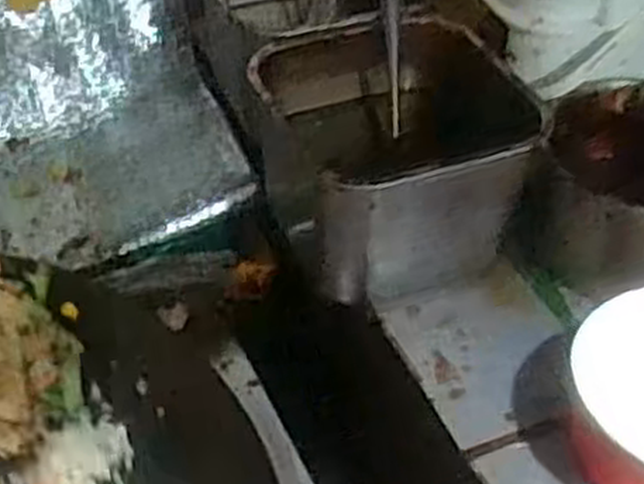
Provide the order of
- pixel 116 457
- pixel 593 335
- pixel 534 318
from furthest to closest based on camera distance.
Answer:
1. pixel 593 335
2. pixel 534 318
3. pixel 116 457

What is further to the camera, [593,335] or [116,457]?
[593,335]

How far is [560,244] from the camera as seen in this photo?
2.292ft

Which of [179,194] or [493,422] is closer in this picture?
[493,422]

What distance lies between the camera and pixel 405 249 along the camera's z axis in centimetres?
67.6

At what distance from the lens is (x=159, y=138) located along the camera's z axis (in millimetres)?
899

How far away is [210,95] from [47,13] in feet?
0.550

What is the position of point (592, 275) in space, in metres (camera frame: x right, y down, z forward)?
(0.192, 0.024, 0.700)

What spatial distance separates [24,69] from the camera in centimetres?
92.2

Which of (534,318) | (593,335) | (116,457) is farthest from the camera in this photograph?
(593,335)

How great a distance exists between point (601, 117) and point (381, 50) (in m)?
0.175

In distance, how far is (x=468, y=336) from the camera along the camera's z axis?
686 mm

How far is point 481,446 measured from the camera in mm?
616

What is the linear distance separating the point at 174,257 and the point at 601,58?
1.197ft

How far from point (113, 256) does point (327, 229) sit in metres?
0.214

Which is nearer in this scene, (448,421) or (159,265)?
(448,421)

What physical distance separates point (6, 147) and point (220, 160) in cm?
22.8

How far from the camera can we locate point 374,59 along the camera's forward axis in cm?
76.7

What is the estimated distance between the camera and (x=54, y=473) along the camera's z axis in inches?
22.47

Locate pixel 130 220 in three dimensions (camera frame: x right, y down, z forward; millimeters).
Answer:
(-160, -18, 816)

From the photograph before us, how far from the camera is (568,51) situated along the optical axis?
723 millimetres

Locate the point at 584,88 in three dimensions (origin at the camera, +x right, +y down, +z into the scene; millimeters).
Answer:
(191, -112, 725)

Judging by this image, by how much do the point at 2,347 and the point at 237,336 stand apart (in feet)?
0.981
